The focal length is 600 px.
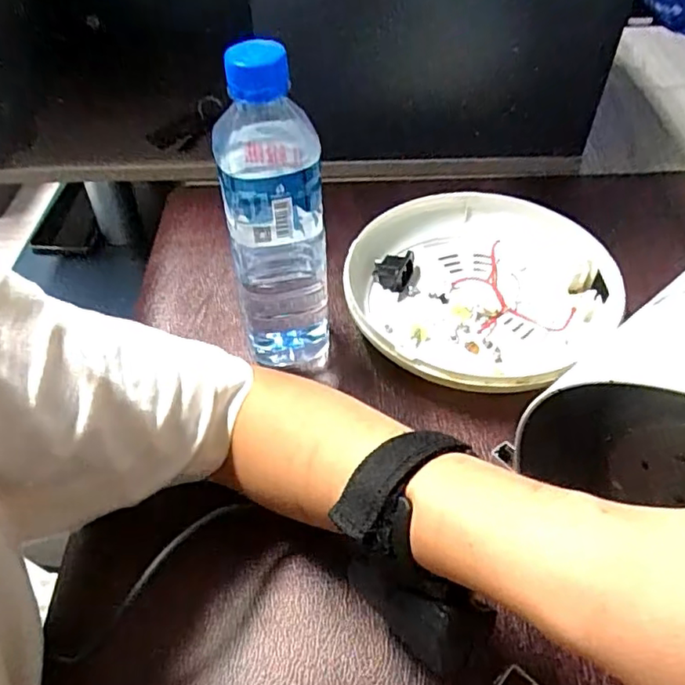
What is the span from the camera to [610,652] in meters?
0.181

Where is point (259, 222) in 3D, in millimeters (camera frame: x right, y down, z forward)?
(-49, -70, 355)

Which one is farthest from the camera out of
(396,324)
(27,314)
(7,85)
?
(7,85)

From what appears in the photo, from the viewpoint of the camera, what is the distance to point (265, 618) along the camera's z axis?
1.076 feet

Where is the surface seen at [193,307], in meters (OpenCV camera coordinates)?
(-0.124, -0.029, 0.495)

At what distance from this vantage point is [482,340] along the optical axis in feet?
1.493

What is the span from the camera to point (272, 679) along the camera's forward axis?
0.308 meters

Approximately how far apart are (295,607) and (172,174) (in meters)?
0.446

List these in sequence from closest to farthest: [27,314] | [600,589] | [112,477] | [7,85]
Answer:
[600,589] → [27,314] → [112,477] → [7,85]

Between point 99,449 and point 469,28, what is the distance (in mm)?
428

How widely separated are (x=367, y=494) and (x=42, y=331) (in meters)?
0.157

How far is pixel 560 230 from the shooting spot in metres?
0.509

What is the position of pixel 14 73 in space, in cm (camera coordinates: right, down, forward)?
(-29.9, -24.5, 54.3)

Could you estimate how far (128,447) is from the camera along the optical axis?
0.280 meters

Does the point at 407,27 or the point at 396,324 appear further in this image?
the point at 407,27

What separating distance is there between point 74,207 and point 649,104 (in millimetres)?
671

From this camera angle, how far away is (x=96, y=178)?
616 mm

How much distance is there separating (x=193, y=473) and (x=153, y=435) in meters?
0.044

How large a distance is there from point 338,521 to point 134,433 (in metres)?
0.107

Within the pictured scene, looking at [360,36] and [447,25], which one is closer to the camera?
[447,25]

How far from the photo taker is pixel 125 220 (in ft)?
2.218

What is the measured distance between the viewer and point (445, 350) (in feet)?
1.496
